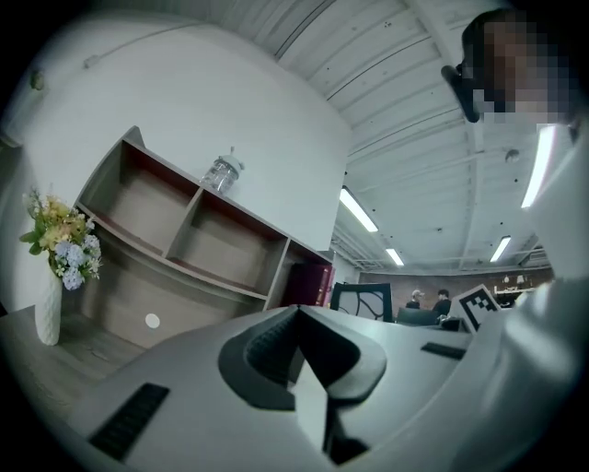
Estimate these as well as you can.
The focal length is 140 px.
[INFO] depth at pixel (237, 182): 51 cm
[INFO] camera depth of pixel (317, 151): 83 cm
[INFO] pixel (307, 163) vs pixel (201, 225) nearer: Pixel (201, 225)
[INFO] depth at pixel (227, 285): 34 cm
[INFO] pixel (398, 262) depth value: 338 cm
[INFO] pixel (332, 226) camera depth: 82 cm
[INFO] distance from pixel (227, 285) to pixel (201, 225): 23 cm
